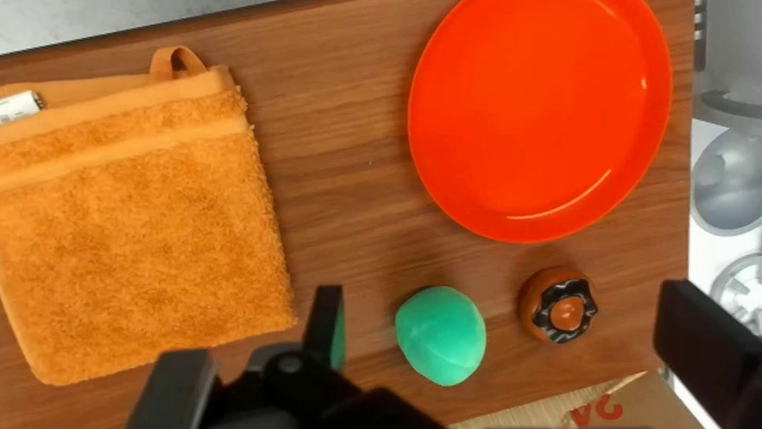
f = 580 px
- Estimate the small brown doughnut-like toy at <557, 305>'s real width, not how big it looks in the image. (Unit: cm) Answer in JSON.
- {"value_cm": 6.0}
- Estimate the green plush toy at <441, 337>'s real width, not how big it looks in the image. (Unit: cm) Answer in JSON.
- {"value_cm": 6.2}
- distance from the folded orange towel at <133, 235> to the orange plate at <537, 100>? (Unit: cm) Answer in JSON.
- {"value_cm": 28.1}
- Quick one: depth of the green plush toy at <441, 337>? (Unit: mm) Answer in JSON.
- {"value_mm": 393}
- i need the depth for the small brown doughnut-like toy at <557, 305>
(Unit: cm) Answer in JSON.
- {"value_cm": 44.2}
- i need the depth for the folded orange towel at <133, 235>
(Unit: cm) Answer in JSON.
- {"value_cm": 35.7}
